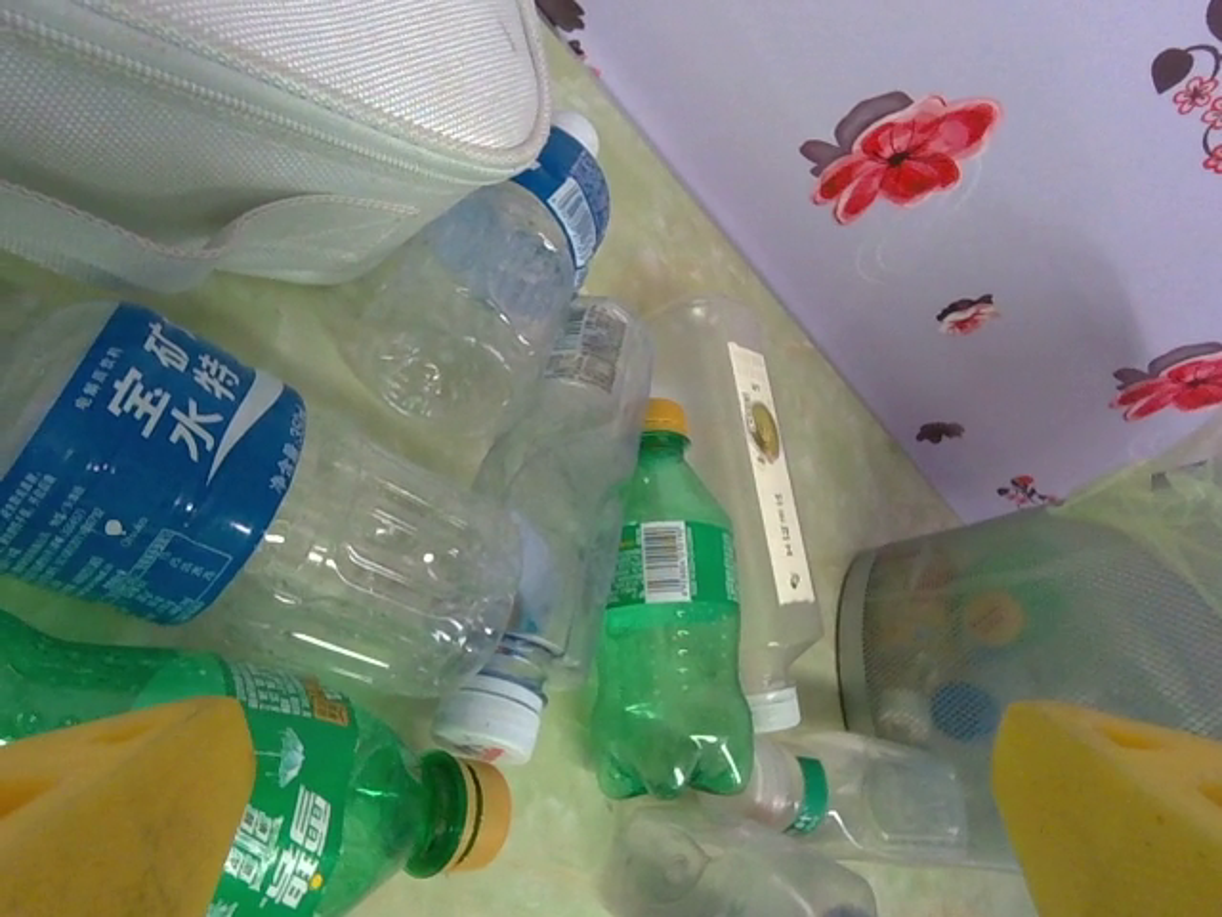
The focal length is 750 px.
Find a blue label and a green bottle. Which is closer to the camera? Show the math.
Blue label: at (146, 488), depth ≈ 14.7 cm
Green bottle: at (673, 715), depth ≈ 26.8 cm
Depths: 14.7 < 26.8
Answer: blue label
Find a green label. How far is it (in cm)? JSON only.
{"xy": [302, 726], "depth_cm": 16.1}
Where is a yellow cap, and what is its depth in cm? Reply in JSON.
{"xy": [663, 415], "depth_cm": 32.7}
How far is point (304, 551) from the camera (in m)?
0.171
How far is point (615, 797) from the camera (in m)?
0.278
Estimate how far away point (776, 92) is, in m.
0.468
